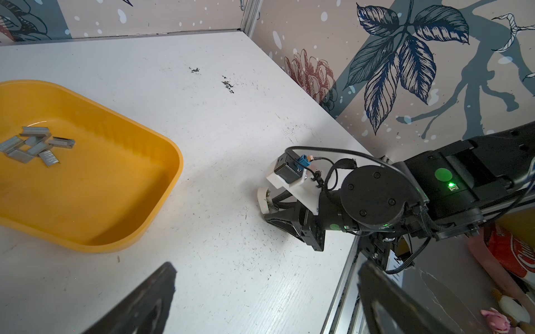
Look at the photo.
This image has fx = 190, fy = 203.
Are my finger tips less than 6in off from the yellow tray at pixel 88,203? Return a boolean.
false
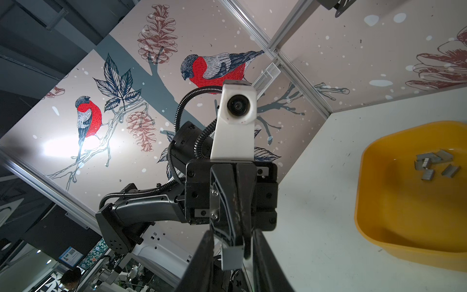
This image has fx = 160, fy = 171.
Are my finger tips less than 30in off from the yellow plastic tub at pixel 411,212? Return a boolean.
true
